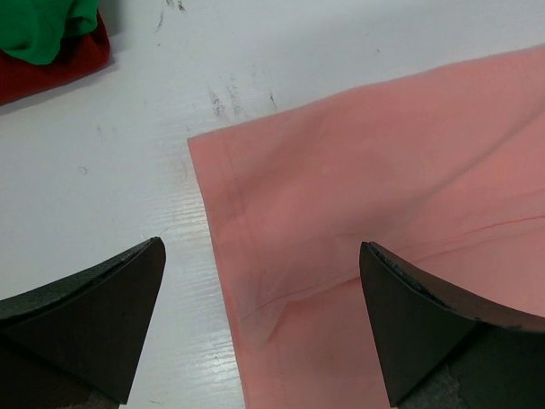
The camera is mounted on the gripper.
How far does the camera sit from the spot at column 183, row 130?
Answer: ~248 mm.
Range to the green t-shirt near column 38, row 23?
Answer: ~200 mm.
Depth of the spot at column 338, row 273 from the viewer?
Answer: ~233 mm.
